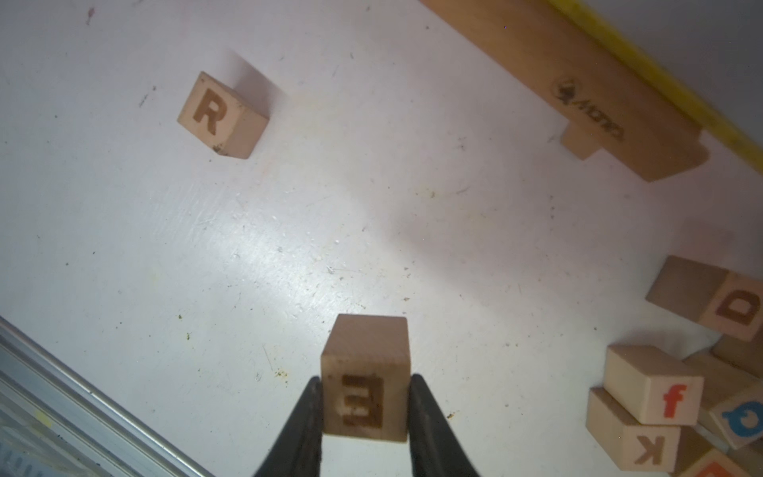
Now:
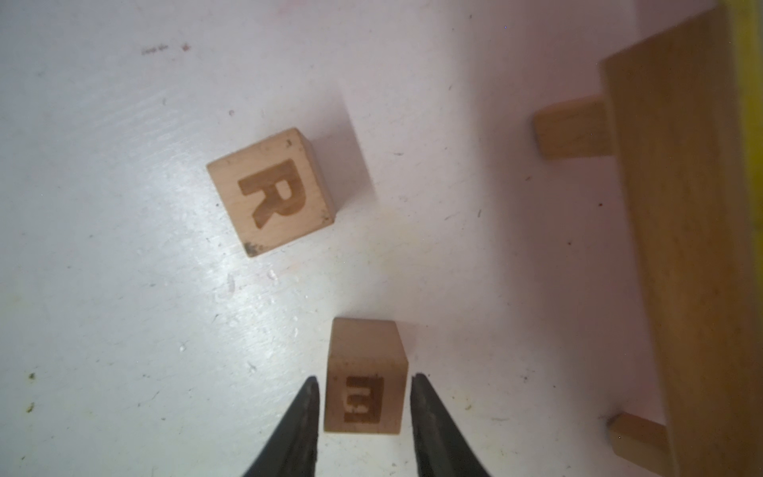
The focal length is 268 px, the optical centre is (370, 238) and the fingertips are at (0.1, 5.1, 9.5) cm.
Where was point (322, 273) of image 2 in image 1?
[283, 163]
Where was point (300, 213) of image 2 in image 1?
[226, 117]
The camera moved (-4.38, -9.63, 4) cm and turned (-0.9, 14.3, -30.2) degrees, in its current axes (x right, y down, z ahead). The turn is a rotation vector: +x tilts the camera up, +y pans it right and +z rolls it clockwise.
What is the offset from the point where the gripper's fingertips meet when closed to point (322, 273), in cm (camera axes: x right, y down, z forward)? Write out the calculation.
In image 1: (283, 163)
Lens distortion: small
With the camera's turn undone = (283, 163) rotated by (0.9, -14.3, 30.2) degrees = (263, 95)
Shift in y = 95 − 273 = -178 px
Pixels from centre = 95 − 238 = -143 px
Depth = (focal length × move down − pixels from centre × move ahead) / shift = (268 × (-9.63) − (-143) × 4) / (-178) = (-2580.84 − (-572)) / (-178) = -2008.84 / (-178) = 11.3 cm
Right of the camera = (x − centre x) × depth / focal length = (322 − 370) × 11.3 / 268 = -2.0 cm
Down from the camera = (y − centre y) × depth / focal length = (273 − 238) × 11.3 / 268 = 1.5 cm
From the fingertips = (right, down, depth) − fingertips = (-2.0, 1.5, 11.3) − (0.1, 5.1, 9.5) = (-2.1, -3.6, 1.8) cm
Between the fingers? no
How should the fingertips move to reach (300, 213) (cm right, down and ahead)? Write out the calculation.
In image 1: (226, 117)
Lens distortion: small
With the camera's turn undone = (226, 117) rotated by (0.9, -14.3, 30.2) degrees = (229, 10)
Shift in y = 10 − 213 = -203 px
Pixels from centre = 10 − 238 = -228 px
Depth = (focal length × move down − pixels from centre × move ahead) / shift = (268 × (-9.63) − (-228) × 4) / (-203) = (-2580.84 − (-912)) / (-203) = -1668.84 / (-203) = 8.2 cm
Right of the camera = (x − centre x) × depth / focal length = (300 − 370) × 8.2 / 268 = -2.1 cm
Down from the camera = (y − centre y) × depth / focal length = (213 − 238) × 8.2 / 268 = -0.8 cm
From the fingertips = (right, down, depth) − fingertips = (-2.1, -0.8, 8.2) − (0.1, 5.1, 9.5) = (-2.2, -5.9, -1.3) cm
Between the fingers? no
